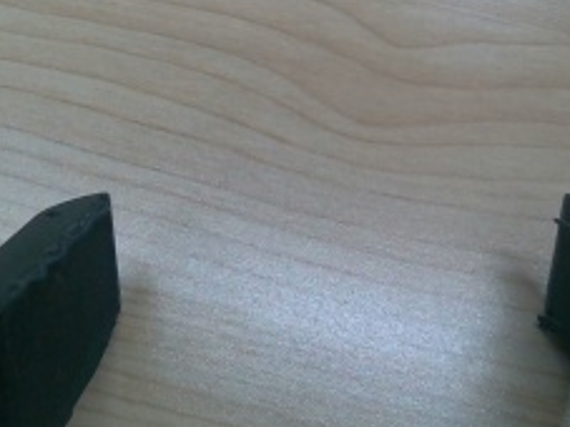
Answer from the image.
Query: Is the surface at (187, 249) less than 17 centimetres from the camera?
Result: Yes.
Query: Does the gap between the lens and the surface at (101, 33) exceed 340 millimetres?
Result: No.
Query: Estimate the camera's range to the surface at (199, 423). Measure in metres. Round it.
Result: Close to 0.10 metres.
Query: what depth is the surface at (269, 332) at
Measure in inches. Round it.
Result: Its depth is about 4 inches.
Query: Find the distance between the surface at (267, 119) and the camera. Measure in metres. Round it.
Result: Approximately 0.12 metres.
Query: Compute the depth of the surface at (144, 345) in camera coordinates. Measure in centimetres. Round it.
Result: Approximately 10 centimetres.
